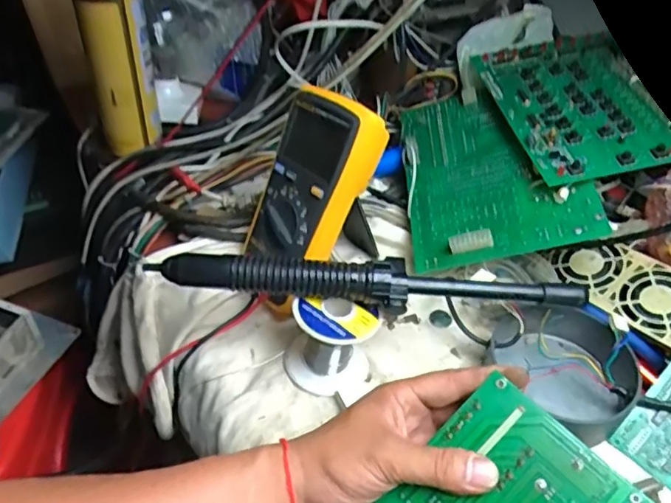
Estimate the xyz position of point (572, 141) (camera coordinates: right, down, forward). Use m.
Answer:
(0.210, -0.098, 0.500)

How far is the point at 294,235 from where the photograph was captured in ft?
1.48

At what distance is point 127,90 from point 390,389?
1.481 feet

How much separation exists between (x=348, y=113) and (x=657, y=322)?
0.29 metres

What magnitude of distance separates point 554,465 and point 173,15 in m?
0.60

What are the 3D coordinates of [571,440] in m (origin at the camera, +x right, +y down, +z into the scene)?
(0.138, 0.110, 0.329)

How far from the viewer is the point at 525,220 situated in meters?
0.48

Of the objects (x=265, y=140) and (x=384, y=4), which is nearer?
(x=265, y=140)

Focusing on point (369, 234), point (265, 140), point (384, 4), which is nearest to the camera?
point (369, 234)

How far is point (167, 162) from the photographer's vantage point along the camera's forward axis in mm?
585

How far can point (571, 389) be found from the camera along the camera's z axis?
44.3 centimetres

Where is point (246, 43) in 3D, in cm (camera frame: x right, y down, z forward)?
(-11.2, -26.0, 70.6)

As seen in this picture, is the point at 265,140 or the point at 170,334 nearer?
the point at 170,334

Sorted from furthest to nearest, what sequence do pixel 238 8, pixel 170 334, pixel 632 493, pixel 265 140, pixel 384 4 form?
pixel 238 8
pixel 384 4
pixel 265 140
pixel 170 334
pixel 632 493

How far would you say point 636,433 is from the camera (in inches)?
16.09

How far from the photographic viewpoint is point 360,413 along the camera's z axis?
351 mm

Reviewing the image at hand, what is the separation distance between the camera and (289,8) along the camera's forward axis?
2.410ft

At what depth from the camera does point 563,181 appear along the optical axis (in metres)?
0.48

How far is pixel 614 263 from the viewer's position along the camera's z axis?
0.48 meters

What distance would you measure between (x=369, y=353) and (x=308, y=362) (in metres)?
0.05

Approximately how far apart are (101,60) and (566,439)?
0.54 metres

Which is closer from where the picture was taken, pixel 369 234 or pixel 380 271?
pixel 380 271

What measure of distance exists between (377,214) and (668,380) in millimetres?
280
